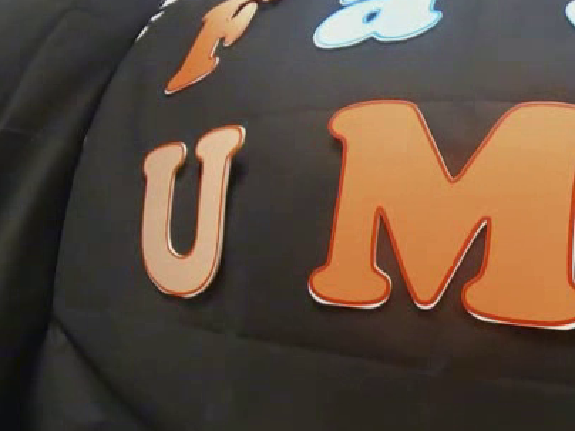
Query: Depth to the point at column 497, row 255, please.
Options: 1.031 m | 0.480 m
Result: 0.480 m
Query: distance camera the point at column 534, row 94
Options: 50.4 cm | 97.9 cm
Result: 50.4 cm
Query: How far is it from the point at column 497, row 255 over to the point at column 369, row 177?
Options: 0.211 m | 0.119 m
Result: 0.211 m
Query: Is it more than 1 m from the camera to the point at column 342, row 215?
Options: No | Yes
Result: No
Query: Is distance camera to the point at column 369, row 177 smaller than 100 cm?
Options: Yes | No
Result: Yes
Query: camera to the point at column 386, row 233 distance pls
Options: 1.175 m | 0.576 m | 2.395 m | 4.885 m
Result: 0.576 m
